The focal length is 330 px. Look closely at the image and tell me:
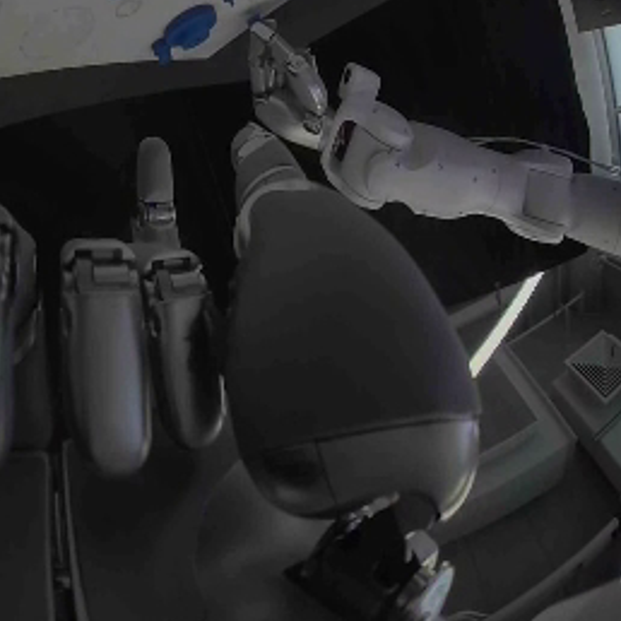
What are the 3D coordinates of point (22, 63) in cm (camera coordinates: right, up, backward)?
(-22.5, 14.9, -15.2)

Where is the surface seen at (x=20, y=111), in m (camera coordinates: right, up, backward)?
(-0.302, 0.155, -0.217)

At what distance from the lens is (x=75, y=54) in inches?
7.61

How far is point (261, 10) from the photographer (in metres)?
0.343

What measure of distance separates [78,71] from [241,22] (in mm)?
229

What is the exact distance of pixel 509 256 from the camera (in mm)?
1301

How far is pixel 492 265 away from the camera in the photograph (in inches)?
52.19

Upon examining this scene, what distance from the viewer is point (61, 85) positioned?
22.9 cm

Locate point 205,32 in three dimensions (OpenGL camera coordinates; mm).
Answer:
(-103, 236, -275)

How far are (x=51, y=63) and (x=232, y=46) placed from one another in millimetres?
322

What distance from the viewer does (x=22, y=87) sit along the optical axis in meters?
0.184

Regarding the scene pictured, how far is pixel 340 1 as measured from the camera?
47.1cm

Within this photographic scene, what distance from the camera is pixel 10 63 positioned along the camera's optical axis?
0.140 m

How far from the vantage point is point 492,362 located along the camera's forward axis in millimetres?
2299
